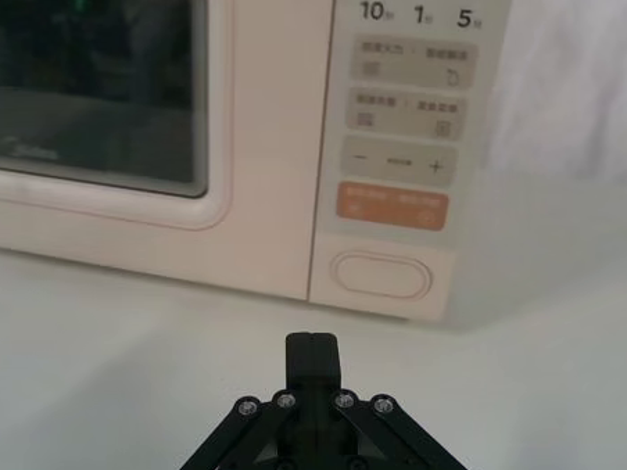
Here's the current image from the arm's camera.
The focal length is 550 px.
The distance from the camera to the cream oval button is 315 millimeters.
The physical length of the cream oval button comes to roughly 57 millimeters.
